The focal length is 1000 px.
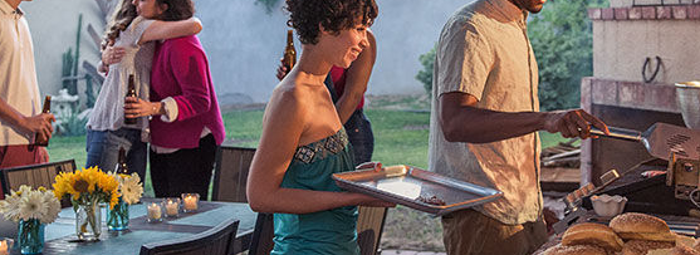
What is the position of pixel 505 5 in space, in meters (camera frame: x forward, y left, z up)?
(2.78, -0.43, 0.34)

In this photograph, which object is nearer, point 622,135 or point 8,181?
point 622,135

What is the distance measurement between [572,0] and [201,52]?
32.9 ft

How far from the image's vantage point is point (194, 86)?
4.70 meters

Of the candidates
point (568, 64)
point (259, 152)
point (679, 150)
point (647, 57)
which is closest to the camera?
point (259, 152)

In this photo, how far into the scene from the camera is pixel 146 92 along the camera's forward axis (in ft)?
15.6

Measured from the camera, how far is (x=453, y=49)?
2.69 m

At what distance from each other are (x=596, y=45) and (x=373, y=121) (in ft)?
27.8

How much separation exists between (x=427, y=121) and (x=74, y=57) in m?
5.53

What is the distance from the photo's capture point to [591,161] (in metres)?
6.05

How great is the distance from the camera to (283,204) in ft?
7.55

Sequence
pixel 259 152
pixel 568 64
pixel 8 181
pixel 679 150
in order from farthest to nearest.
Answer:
pixel 568 64 → pixel 8 181 → pixel 679 150 → pixel 259 152

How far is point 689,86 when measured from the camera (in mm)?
3209

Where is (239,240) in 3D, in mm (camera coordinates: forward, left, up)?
(3565, 394, -403)

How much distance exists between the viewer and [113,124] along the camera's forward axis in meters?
4.59

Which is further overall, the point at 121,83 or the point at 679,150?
the point at 121,83

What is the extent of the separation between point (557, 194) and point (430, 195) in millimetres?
3885

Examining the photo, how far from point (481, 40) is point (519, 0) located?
201 millimetres

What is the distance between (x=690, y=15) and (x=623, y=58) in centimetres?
63

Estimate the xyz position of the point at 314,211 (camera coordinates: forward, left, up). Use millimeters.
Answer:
(2330, 82, -196)

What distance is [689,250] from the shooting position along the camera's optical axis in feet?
6.37

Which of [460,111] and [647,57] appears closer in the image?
[460,111]

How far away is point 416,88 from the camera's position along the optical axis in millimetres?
16727
